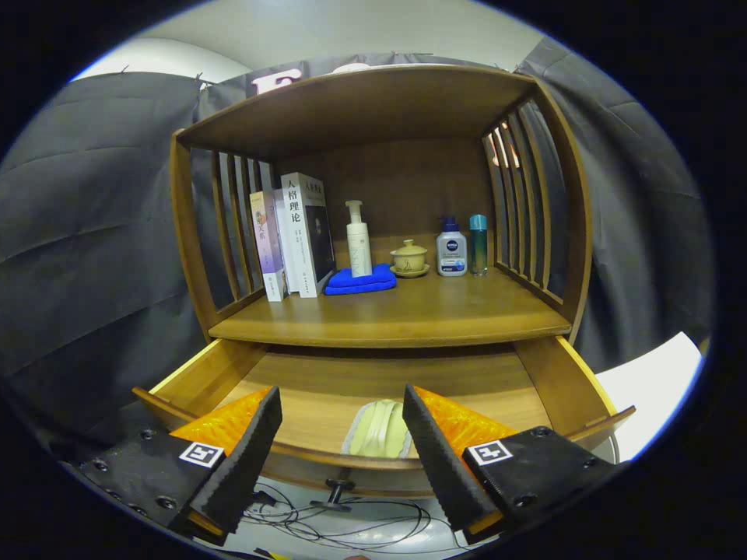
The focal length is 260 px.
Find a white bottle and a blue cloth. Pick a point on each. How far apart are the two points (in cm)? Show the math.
White bottle: at (359, 246), depth ≈ 50.9 cm
Blue cloth: at (380, 281), depth ≈ 46.6 cm
Gap across the image ≈ 9.1 cm
Depth gap = 50.9 - 46.6 = 4.3 cm
Distance = sqrt(gap across the image^2 + depth gap^2) = sqrt(9.1^2 + 4.3^2) = 10.1 cm
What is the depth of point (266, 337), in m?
0.330
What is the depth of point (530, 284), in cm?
35.2
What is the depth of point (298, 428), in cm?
28.2
